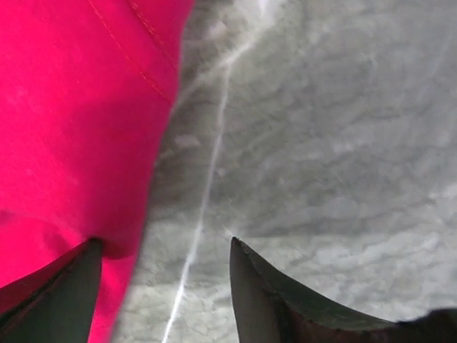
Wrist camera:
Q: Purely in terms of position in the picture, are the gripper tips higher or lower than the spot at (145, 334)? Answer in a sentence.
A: In the picture, the gripper tips appear higher than the spot at (145, 334).
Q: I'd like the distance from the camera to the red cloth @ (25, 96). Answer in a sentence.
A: Along the camera's viewing axis, the red cloth is 5.1 inches out.
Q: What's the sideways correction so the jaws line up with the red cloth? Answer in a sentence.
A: Laterally, the red cloth lies away from the gripper tips by 1.9 inches to the left.
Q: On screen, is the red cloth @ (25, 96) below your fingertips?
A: No.
